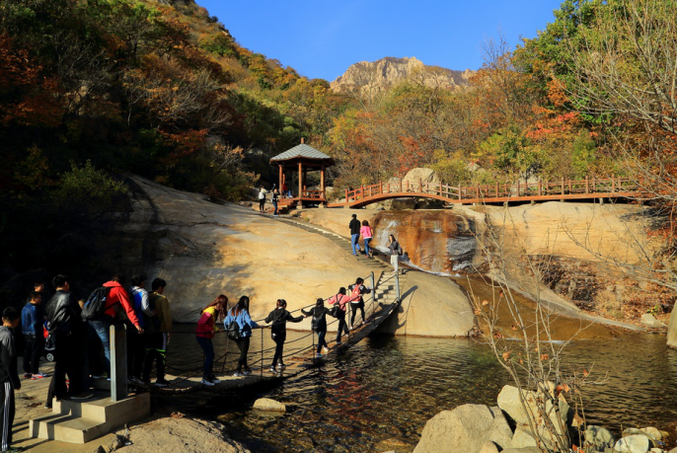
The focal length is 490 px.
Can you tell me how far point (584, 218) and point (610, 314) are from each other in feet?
18.7

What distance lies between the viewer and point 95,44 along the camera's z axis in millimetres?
31617

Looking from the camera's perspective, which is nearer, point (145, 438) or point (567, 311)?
point (145, 438)

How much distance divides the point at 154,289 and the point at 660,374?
45.1ft

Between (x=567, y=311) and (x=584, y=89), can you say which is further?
(x=567, y=311)

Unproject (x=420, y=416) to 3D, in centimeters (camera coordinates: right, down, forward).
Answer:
(175, 403, 1027)

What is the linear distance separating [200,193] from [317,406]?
2376cm

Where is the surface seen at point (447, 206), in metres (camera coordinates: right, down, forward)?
(7.52, -1.37, 33.41)

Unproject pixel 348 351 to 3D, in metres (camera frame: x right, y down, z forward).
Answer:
(0.35, 4.16, 16.14)

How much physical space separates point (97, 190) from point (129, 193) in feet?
10.8

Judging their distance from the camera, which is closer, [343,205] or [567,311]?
[567,311]

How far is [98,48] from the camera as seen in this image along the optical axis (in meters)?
31.9

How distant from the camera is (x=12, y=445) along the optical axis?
6.76 m

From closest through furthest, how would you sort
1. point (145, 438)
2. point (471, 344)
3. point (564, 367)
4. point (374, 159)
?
1. point (145, 438)
2. point (564, 367)
3. point (471, 344)
4. point (374, 159)

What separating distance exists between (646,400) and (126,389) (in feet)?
37.4

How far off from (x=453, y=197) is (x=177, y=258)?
19415 millimetres

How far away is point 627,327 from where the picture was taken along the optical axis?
2007 cm

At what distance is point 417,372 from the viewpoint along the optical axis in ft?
44.6

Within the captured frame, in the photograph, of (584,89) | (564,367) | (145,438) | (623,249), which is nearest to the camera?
(145,438)

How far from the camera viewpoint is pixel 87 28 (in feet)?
101

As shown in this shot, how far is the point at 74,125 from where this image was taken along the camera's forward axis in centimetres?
2684

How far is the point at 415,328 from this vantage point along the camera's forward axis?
63.5 feet

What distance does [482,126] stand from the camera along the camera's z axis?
43561 millimetres
